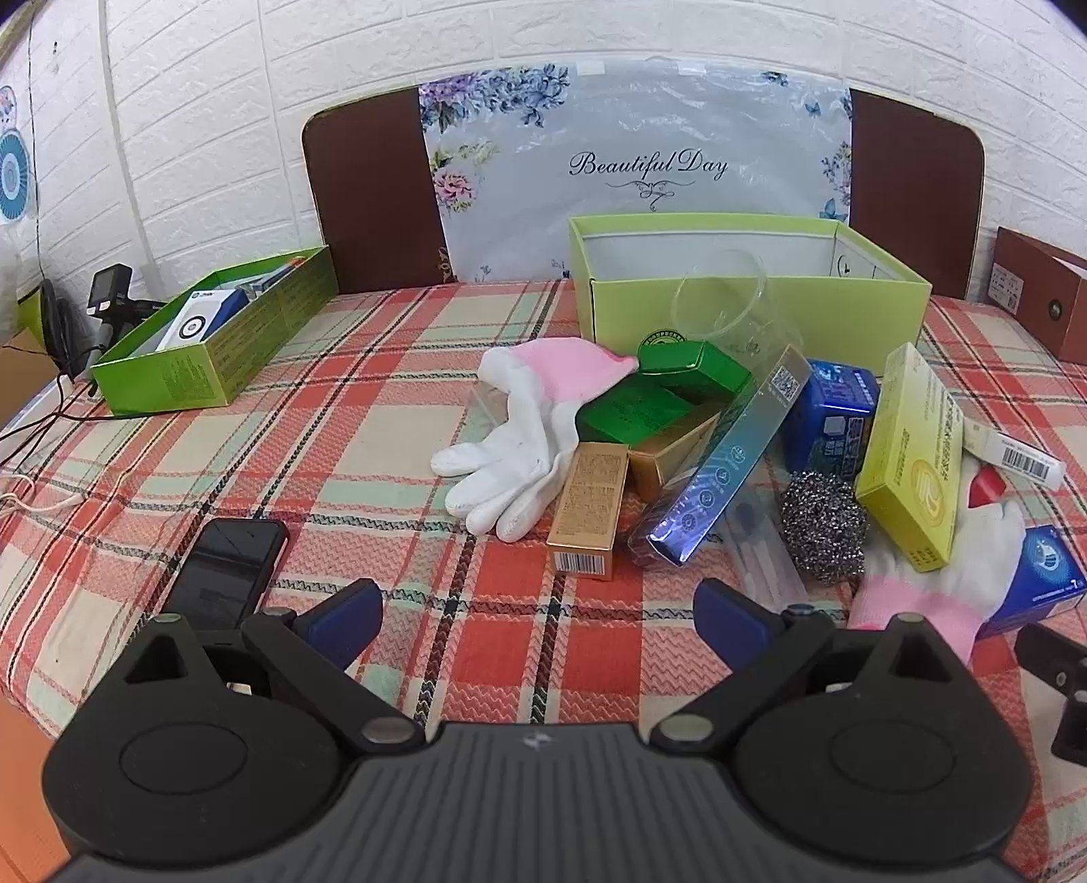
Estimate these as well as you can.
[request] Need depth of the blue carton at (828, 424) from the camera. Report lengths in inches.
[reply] 9.6 in
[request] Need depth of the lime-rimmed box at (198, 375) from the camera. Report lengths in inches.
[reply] 15.4 in
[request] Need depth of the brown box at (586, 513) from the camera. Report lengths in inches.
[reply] 9.6 in
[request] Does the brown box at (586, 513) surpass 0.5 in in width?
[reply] yes
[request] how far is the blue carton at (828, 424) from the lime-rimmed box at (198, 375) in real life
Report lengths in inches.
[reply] 19.8 in
